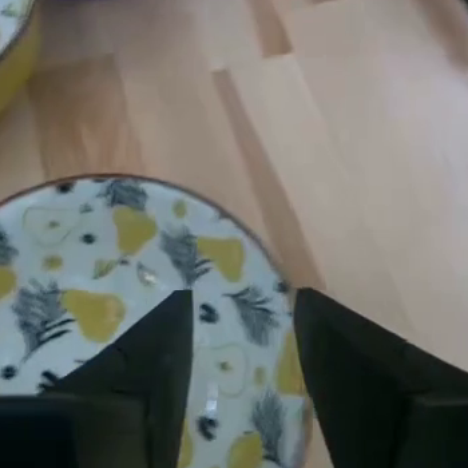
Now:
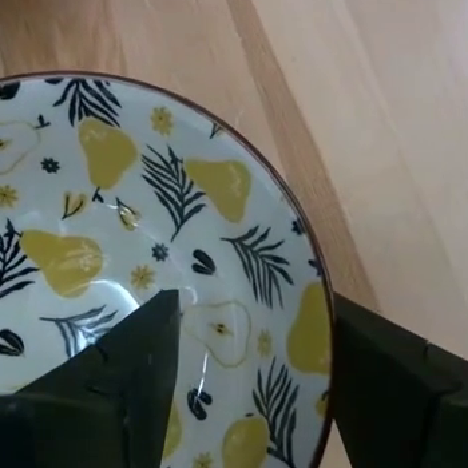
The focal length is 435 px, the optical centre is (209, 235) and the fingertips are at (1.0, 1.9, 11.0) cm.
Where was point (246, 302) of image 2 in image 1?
[243, 344]
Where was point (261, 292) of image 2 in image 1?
[254, 336]
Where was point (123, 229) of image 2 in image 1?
[142, 286]
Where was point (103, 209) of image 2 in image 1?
[127, 271]
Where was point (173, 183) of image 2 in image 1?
[185, 252]
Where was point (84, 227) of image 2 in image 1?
[111, 286]
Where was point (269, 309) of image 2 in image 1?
[260, 349]
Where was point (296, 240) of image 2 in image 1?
[279, 297]
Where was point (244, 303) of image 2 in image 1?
[241, 345]
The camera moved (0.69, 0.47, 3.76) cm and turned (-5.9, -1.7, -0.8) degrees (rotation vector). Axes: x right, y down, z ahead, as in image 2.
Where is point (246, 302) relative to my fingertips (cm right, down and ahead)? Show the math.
Same point in image 1: (243, 344)
Lens distortion: small
Corrected for the turn = (243, 344) rotated by (5.9, 1.7, 0.8) degrees = (254, 298)
Parallax in x = 254 - 246 = 8 px, too small to triangulate
Estimated depth ≈ 11.3 cm
Right of the camera = (x - centre x) × depth / focal length = (246 - 209) × 11.3 / 435 = 1.0 cm
Down from the camera = (y - centre y) × depth / focal length = (302 - 235) × 11.3 / 435 = 1.7 cm
From the fingertips = (right, down, depth) - fingertips = (1.0, 1.7, 11.3) - (1.0, 1.9, 11.0) = (0.0, -0.2, 0.3) cm
Would closing now pinch that exact spot? yes
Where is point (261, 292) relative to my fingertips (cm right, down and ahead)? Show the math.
Same point in image 1: (254, 336)
Lens distortion: small
Corrected for the turn = (254, 336) rotated by (5.9, 1.7, 0.8) degrees = (265, 291)
Parallax in x = 265 - 261 = 4 px, too small to triangulate
Estimated depth ≈ 10.9 cm
Right of the camera = (x - centre x) × depth / focal length = (261 - 209) × 10.9 / 435 = 1.3 cm
Down from the camera = (y - centre y) × depth / focal length = (292 - 235) × 10.9 / 435 = 1.4 cm
From the fingertips = (right, down, depth) - fingertips = (1.3, 1.4, 10.9) - (1.0, 1.9, 11.0) = (0.3, -0.5, -0.1) cm
Would closing now pinch that exact spot? yes
